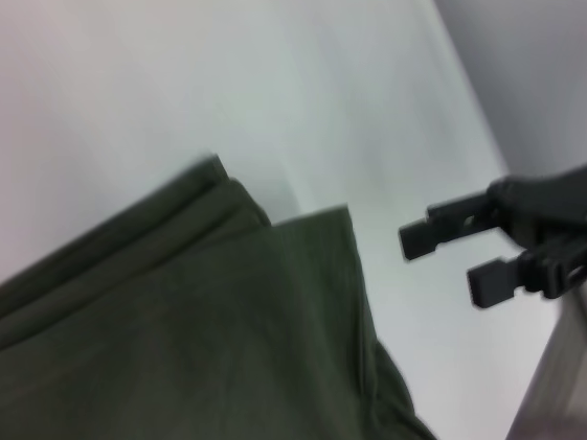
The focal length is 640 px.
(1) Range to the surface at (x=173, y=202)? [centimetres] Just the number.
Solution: 32.4
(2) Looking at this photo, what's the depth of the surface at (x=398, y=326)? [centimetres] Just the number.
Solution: 45.3
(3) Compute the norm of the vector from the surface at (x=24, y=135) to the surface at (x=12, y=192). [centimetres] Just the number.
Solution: 2.9
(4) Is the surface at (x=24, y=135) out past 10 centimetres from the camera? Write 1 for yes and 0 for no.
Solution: 1
